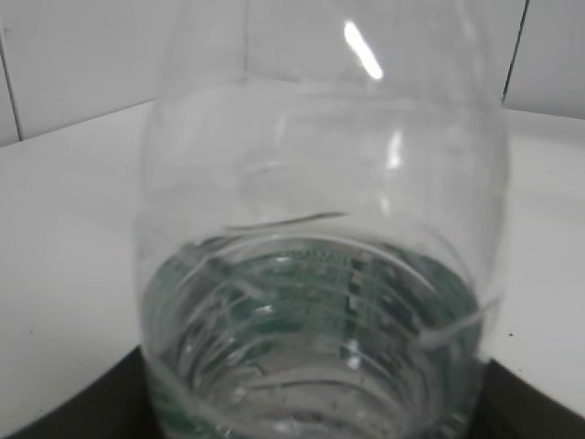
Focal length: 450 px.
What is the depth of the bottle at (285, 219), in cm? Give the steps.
Physical size ≈ 25.6 cm
Edges: (138, 219), (505, 219)
Apparent size = 505 - 138 = 367 px
Distance from the camera = focal length * physical size / apparent size = 450 * 25.6 / 367 = 31.4 cm
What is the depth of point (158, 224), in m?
0.290
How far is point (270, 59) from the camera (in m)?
0.527
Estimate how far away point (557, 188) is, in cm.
37.4
